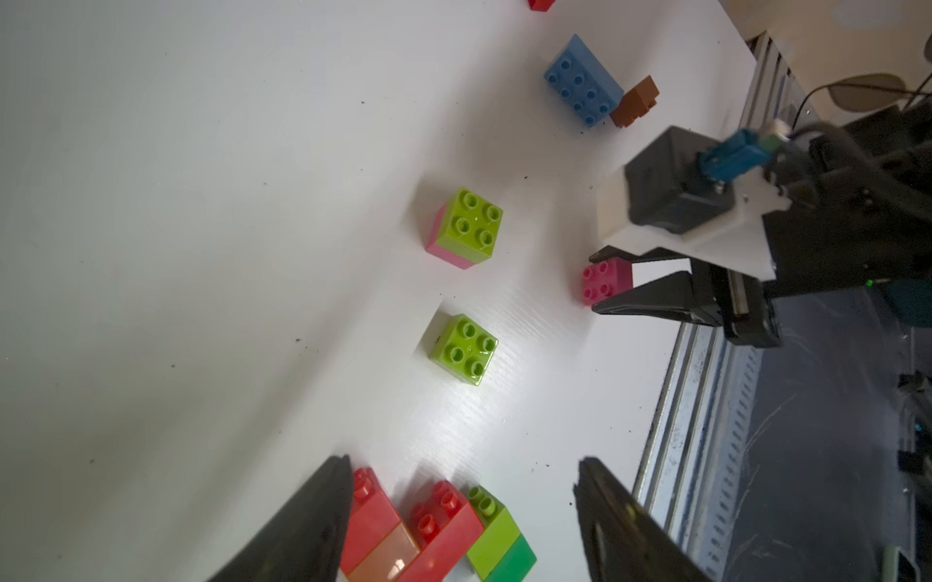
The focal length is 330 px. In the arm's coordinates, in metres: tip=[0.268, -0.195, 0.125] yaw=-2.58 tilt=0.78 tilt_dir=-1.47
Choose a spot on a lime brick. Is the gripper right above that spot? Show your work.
Lime brick: pixel (464, 350)
Going straight down, the gripper lands at: (388, 417)
Error right in the picture ≈ 0.041 m
Error up in the picture ≈ 0.037 m
Picture right, in the arm's axes = (cos(yaw), sin(yaw)) = (cos(-2.58), sin(-2.58)) = (-0.846, -0.533)
Picture up, in the arm's axes = (-sin(yaw), cos(yaw)) = (0.533, -0.846)
Move = error right · picture right + error up · picture up = 0.041 · (-0.846, -0.533) + 0.037 · (0.533, -0.846) = (-0.015, -0.053) m
New position = tip + move = (0.268, -0.195) + (-0.015, -0.053) = (0.253, -0.248) m
Distance to move = √((-0.015)² + (-0.053)²) = 0.055 m
Lined up (within 0.02 m)? 0.055 ≥ 0.02, so no
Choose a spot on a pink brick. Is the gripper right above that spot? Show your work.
Pink brick: pixel (607, 277)
Going straight down, the gripper lands at: (388, 417)
Error right in the picture ≈ 0.161 m
Error up in the picture ≈ 0.091 m
Picture right, in the arm's axes = (cos(yaw), sin(yaw)) = (cos(-2.58), sin(-2.58)) = (-0.846, -0.533)
Picture up, in the arm's axes = (-sin(yaw), cos(yaw)) = (0.533, -0.846)
Move = error right · picture right + error up · picture up = 0.161 · (-0.846, -0.533) + 0.091 · (0.533, -0.846) = (-0.088, -0.163) m
New position = tip + move = (0.268, -0.195) + (-0.088, -0.163) = (0.180, -0.358) m
Distance to move = √((-0.088)² + (-0.163)²) = 0.185 m
Lined up (within 0.02 m)? 0.185 ≥ 0.02, so no
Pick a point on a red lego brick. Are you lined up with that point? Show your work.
Red lego brick: pixel (448, 530)
Going straight down, the gripper lands at: (388, 417)
Error right in the picture ≈ 0.028 m
Error up in the picture ≈ -0.051 m
Picture right, in the arm's axes = (cos(yaw), sin(yaw)) = (cos(-2.58), sin(-2.58)) = (-0.846, -0.533)
Picture up, in the arm's axes = (-sin(yaw), cos(yaw)) = (0.533, -0.846)
Move = error right · picture right + error up · picture up = 0.028 · (-0.846, -0.533) + (-0.051) · (0.533, -0.846) = (-0.051, 0.028) m
New position = tip + move = (0.268, -0.195) + (-0.051, 0.028) = (0.217, -0.167) m
Distance to move = √((-0.051)² + 0.028²) = 0.058 m
Lined up (within 0.02 m)? 0.058 ≥ 0.02, so no
